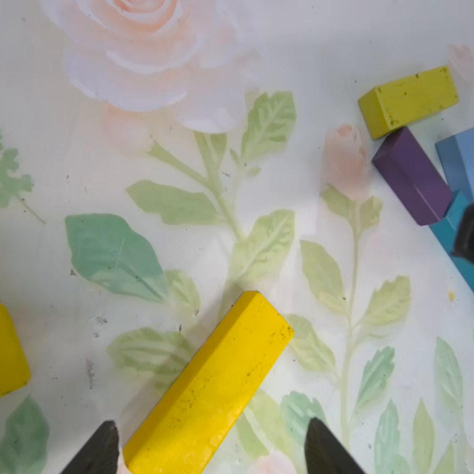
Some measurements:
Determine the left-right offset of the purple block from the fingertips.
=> Looks like 4.9 inches right.
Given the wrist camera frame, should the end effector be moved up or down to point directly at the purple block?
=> Move the hand up.
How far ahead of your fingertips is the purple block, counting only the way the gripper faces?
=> Approximately 5.9 inches.
